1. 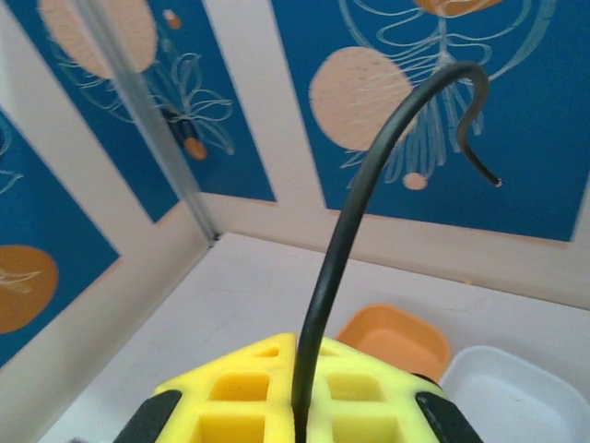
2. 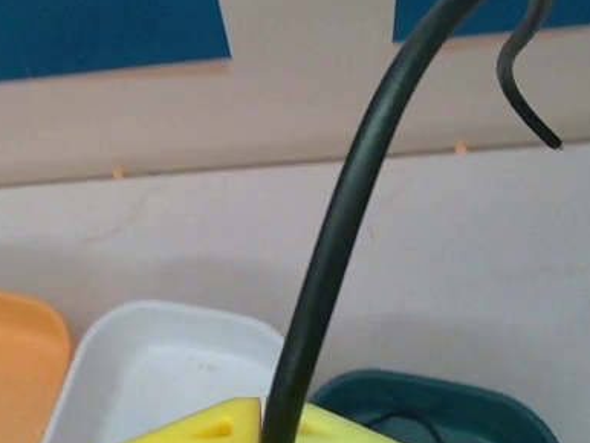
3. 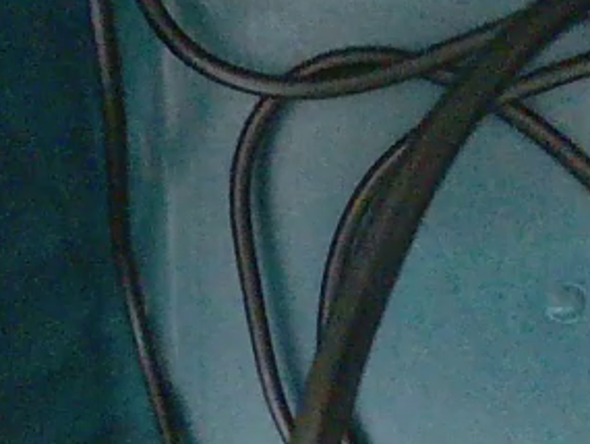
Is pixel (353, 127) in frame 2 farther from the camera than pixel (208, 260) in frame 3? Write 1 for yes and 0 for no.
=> 1
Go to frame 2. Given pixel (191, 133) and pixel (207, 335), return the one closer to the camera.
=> Pixel (207, 335).
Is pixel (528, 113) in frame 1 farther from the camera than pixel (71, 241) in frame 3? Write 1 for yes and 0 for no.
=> 1
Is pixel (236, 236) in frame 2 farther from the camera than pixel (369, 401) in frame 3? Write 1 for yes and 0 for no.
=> 1
